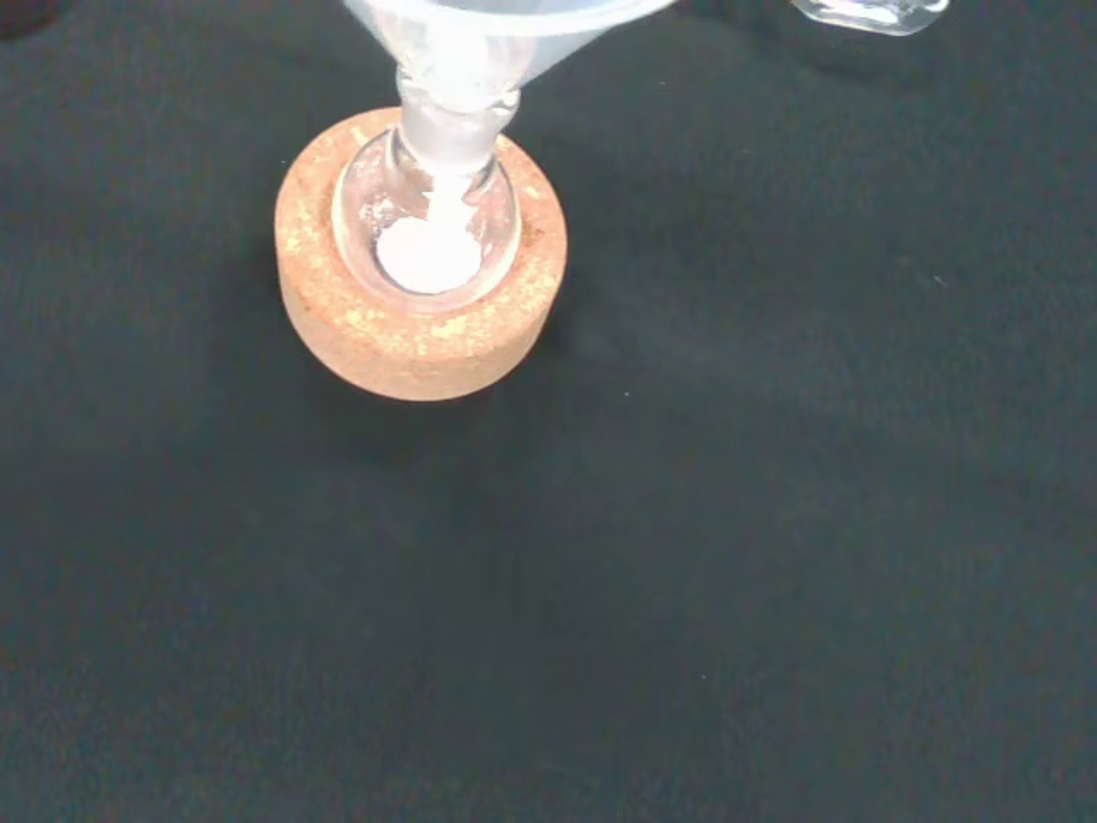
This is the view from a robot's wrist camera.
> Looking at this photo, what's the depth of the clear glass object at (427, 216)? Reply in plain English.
Close to 266 mm.
